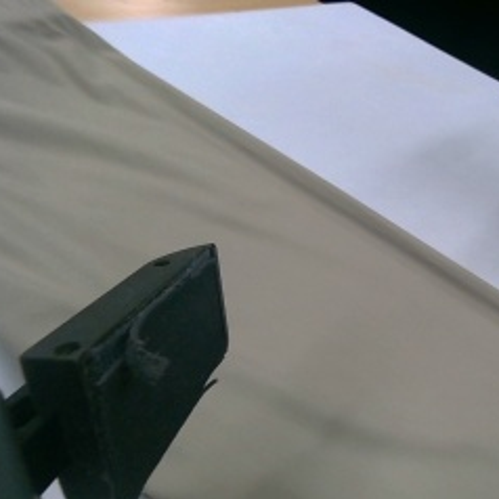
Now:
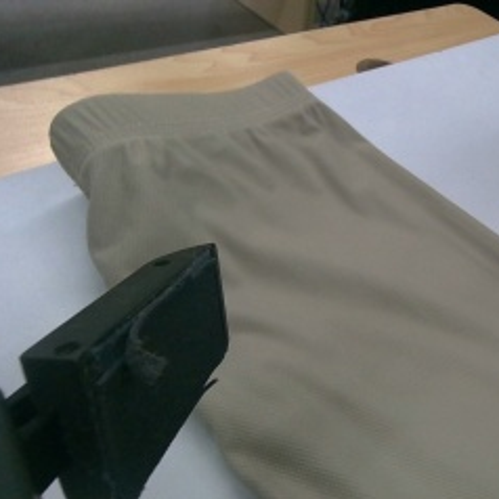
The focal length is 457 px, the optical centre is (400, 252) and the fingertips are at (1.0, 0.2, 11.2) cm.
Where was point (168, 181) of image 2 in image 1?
out of view
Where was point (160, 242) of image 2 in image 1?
out of view
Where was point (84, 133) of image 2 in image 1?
out of view
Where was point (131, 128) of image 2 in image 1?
out of view
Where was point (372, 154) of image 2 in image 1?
[125, 63]
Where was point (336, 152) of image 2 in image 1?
[82, 55]
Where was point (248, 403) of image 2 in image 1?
out of view
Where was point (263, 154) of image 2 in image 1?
out of view
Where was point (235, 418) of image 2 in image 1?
out of view
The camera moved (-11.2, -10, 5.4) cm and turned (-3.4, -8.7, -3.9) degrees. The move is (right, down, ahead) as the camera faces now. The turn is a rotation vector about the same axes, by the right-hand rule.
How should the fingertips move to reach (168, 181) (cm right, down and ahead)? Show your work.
Same point in image 1: out of view, so can't triangulate
Depth ≈ 18.6 cm
Right of the camera = (x − centre x) × depth / focal length = (168 − 400) × 18.6 / 457 = -9.4 cm
Down from the camera = (y − centre y) × depth / focal length = (181 − 252) × 18.6 / 457 = -2.9 cm
From the fingertips = (right, down, depth) − fingertips = (-9.4, -2.9, 18.6) − (1.0, 0.2, 11.2) = (-10.4, -3.1, 7.4) cm
Between the fingers? no
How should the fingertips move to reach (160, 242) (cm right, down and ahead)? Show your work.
Same point in image 1: out of view, so can't triangulate
Depth ≈ 17.7 cm
Right of the camera = (x − centre x) × depth / focal length = (160 − 400) × 17.7 / 457 = -9.3 cm
Down from the camera = (y − centre y) × depth / focal length = (242 − 252) × 17.7 / 457 = -0.4 cm
From the fingertips = (right, down, depth) − fingertips = (-9.3, -0.4, 17.7) − (1.0, 0.2, 11.2) = (-10.3, -0.6, 6.5) cm
Between the fingers? no
